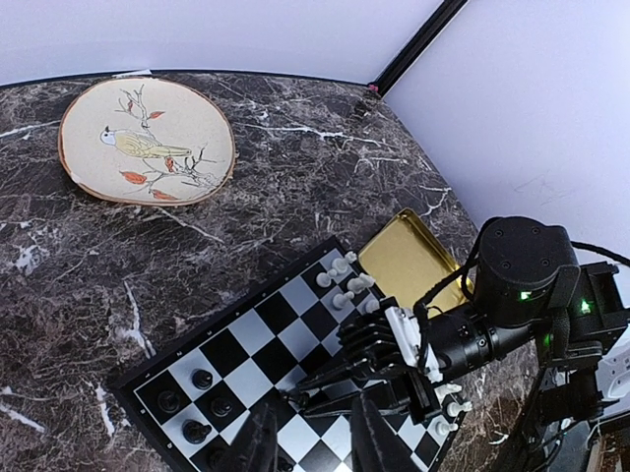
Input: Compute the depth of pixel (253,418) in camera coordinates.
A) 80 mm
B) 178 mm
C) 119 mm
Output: A) 80 mm
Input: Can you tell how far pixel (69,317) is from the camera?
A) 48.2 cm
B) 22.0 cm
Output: B) 22.0 cm
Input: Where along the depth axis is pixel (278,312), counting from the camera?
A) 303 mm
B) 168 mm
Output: A) 303 mm
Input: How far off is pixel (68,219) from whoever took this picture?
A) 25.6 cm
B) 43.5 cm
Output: A) 25.6 cm
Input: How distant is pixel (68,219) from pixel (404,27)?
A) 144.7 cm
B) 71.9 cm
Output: B) 71.9 cm
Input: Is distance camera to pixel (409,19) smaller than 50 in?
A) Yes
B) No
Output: A) Yes
